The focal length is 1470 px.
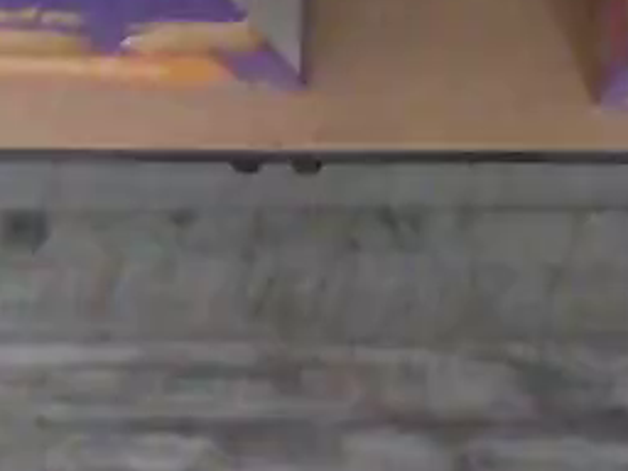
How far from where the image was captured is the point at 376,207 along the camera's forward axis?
21.12 inches

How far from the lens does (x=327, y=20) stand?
468 millimetres

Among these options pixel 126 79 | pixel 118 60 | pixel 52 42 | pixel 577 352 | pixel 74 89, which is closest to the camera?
pixel 52 42

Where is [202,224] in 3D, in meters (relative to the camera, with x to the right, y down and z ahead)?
(-0.040, -0.004, 0.543)

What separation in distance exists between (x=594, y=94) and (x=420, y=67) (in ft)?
0.182

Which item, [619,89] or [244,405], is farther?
[244,405]

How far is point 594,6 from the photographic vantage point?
458mm

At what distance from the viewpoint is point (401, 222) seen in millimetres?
536

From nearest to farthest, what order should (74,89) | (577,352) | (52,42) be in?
(52,42), (74,89), (577,352)

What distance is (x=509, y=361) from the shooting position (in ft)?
1.738

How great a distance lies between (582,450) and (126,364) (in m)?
0.168

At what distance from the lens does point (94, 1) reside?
314mm

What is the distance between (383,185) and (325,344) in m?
0.062

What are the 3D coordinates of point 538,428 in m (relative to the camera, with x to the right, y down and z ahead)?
(0.081, 0.070, 0.528)

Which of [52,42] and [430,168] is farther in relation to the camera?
[430,168]

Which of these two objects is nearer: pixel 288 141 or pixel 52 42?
pixel 52 42

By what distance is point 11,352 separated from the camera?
0.548 metres

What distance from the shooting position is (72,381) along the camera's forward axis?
545mm

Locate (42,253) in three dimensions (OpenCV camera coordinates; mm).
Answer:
(-97, 7, 548)

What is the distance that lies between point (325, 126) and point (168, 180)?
0.312 ft

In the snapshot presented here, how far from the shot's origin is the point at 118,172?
0.547 m

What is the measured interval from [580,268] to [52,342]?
0.193m

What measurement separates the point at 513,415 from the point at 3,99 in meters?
0.206
